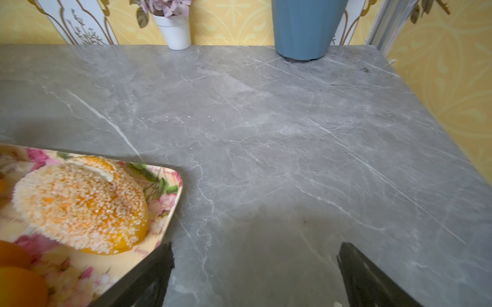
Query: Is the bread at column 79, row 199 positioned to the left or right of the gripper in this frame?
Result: Left
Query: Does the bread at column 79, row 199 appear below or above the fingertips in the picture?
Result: Above
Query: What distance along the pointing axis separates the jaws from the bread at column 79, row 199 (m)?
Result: 0.040m
